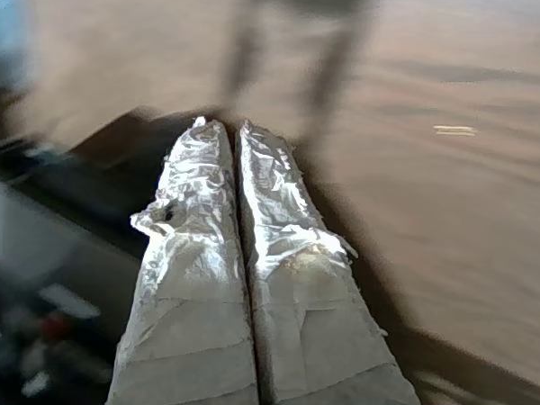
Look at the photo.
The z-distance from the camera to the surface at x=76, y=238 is 0.426 m.
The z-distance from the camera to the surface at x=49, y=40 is 0.715 m.
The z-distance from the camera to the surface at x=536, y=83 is 0.482 m.
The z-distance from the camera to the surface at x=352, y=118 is 0.570 m.
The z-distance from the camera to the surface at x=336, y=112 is 0.575 m.
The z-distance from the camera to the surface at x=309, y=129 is 0.596 m.
